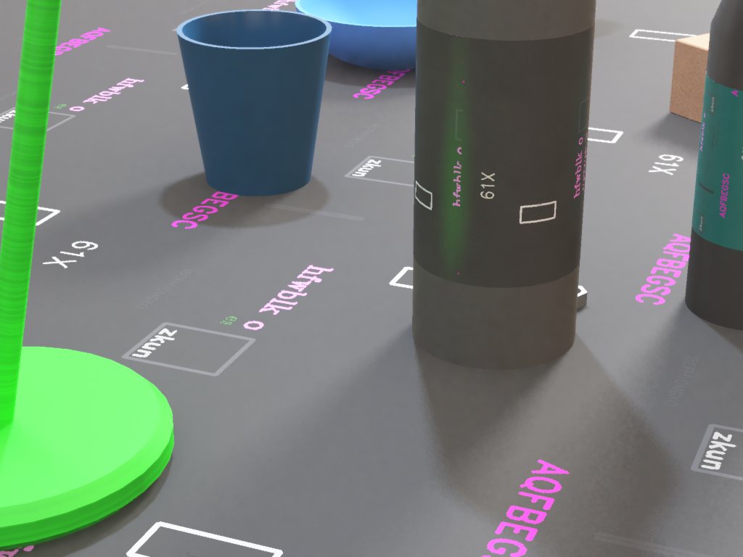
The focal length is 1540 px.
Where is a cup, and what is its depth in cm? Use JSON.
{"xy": [255, 96], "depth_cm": 85.0}
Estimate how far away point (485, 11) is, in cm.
62.2
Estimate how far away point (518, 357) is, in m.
0.684
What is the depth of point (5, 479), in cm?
56.5
